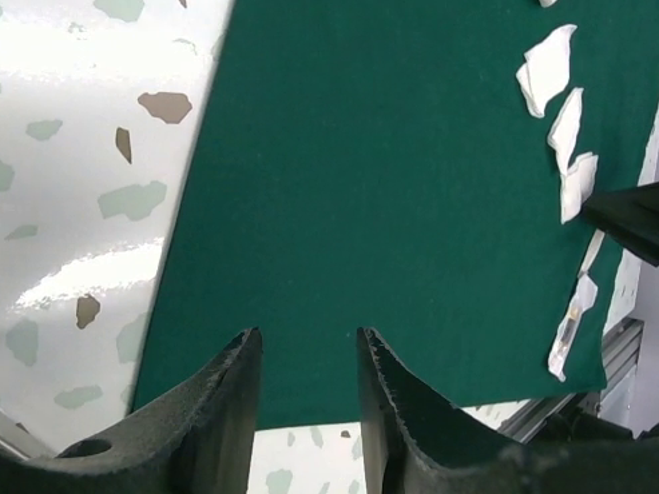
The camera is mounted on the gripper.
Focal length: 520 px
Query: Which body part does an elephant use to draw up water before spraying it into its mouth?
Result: An elephant uses its trunk to draw up water.
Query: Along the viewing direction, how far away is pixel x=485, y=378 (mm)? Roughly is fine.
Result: 429 millimetres
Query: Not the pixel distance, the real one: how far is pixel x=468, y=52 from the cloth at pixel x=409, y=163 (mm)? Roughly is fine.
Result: 86 millimetres
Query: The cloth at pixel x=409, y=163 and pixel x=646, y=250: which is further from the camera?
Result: pixel x=646, y=250
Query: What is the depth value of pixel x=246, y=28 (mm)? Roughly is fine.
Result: 210 millimetres
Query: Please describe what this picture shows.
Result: A dark green cloth lies on a white surface with brown and pale green patches, with several crumpled white pieces on its right side and two dark gripper fingers at the bottom of the view.
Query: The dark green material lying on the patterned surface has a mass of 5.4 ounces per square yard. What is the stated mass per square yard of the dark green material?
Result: 5.4 ounces per square yard
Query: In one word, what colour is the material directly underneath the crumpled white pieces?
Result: Green
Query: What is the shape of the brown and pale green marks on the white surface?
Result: Irregular, angular patches
